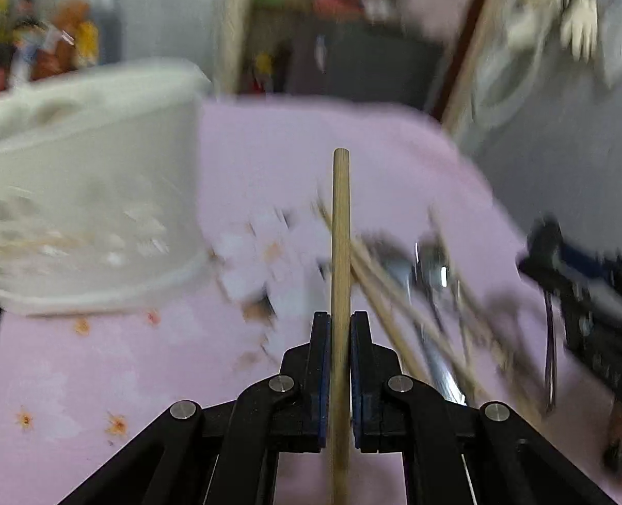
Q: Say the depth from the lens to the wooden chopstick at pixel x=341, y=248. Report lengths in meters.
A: 0.128m.
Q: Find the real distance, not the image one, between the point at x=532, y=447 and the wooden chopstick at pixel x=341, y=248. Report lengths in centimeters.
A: 10.0cm.
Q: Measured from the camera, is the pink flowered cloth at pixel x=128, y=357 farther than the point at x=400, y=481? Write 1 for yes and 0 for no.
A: 1
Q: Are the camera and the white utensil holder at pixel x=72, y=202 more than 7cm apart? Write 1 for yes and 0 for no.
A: 1
